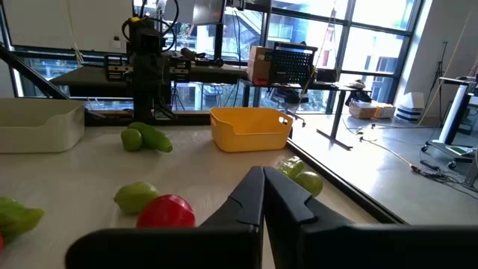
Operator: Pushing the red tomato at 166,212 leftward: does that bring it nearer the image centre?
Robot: No
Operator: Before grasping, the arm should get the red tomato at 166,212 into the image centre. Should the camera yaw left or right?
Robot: Left
